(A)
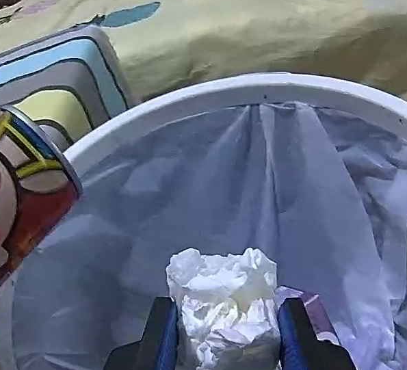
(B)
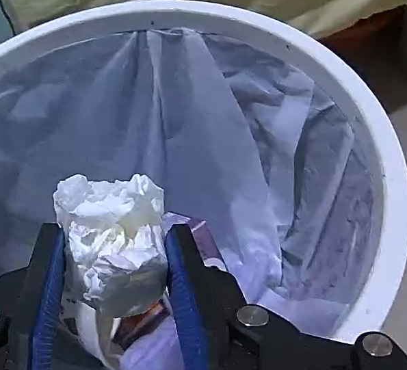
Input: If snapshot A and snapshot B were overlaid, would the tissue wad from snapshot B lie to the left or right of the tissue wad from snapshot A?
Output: left
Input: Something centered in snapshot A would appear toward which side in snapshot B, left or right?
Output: left
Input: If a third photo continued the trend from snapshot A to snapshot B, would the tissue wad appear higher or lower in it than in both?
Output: higher
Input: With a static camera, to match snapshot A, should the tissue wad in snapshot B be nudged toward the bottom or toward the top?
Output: toward the bottom
